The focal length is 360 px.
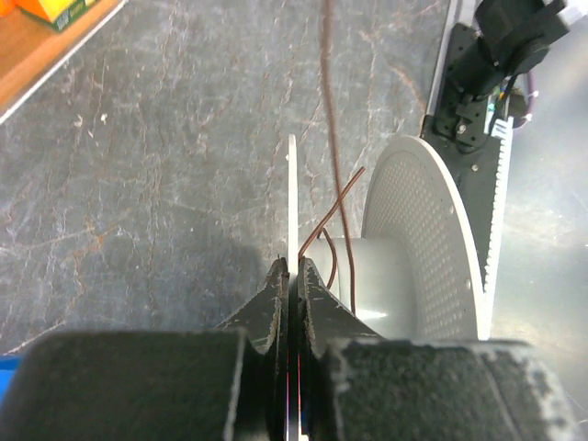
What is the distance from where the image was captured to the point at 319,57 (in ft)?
1.534

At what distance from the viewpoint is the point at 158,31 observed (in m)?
0.427

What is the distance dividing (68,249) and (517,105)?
1.947 ft

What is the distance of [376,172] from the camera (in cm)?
23.3

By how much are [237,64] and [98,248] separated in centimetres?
26.4

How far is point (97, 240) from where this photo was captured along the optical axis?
34.8cm

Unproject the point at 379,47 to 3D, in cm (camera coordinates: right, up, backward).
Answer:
(11.1, 24.1, -49.5)

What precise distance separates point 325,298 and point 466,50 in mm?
546

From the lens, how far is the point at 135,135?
0.385 metres

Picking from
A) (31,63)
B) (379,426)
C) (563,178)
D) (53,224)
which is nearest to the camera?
(379,426)

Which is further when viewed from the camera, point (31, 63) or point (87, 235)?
point (31, 63)

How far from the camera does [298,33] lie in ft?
1.545

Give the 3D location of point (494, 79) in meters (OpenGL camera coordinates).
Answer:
(0.245, 0.178, -0.449)

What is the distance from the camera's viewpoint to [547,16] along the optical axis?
1.176 ft

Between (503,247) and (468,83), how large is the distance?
0.717ft

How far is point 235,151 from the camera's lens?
40.5cm

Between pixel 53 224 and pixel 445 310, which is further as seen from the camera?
pixel 53 224

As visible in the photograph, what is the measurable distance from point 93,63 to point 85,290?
25.1 cm

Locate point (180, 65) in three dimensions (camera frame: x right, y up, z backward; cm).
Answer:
(-14.0, 18.3, -42.0)

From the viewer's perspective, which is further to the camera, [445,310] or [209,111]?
[209,111]

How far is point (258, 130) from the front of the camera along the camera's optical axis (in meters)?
0.419

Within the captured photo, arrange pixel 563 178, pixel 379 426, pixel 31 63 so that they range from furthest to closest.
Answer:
pixel 563 178
pixel 31 63
pixel 379 426

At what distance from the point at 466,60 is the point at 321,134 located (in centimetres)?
21.7
